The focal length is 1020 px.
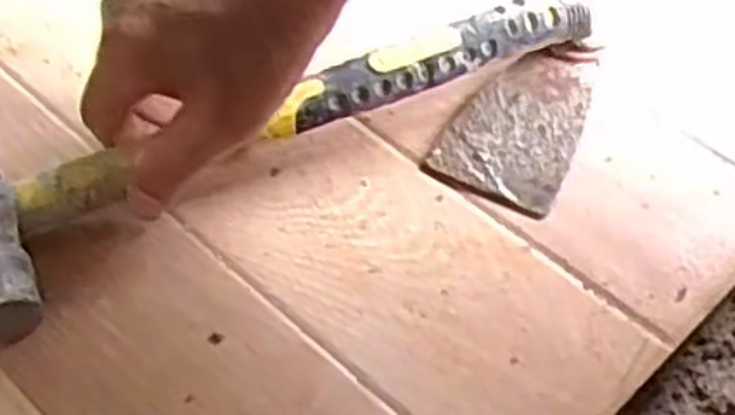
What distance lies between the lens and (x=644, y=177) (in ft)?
1.558

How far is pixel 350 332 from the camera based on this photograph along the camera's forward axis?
0.423 m

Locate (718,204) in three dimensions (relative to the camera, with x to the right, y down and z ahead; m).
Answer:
(0.159, -0.001, 0.469)

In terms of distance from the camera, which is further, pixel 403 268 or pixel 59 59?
pixel 59 59

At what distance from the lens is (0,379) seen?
15.97 inches

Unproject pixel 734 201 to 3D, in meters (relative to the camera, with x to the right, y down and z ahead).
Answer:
(0.166, -0.003, 0.469)

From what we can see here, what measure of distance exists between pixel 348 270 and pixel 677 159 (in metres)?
0.166

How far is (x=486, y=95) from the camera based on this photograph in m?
0.500

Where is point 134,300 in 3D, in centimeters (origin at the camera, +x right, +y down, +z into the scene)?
(-10.0, 4.0, 43.1)

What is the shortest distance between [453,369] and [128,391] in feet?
0.432

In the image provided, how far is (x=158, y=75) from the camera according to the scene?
0.403 metres

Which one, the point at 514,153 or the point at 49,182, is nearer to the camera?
the point at 49,182

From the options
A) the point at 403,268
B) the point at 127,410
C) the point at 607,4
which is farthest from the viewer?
the point at 607,4

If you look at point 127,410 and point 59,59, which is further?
point 59,59

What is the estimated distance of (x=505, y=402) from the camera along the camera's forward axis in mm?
405

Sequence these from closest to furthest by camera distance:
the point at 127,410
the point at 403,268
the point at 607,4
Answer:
the point at 127,410 < the point at 403,268 < the point at 607,4

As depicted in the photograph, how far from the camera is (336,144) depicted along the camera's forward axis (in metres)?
0.486

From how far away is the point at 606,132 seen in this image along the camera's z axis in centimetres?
48.9

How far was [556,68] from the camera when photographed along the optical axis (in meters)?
0.506

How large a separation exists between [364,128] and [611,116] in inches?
4.68

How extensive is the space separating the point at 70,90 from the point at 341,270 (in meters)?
0.178

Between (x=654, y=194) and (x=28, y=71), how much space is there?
0.315 meters

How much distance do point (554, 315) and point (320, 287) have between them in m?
0.099
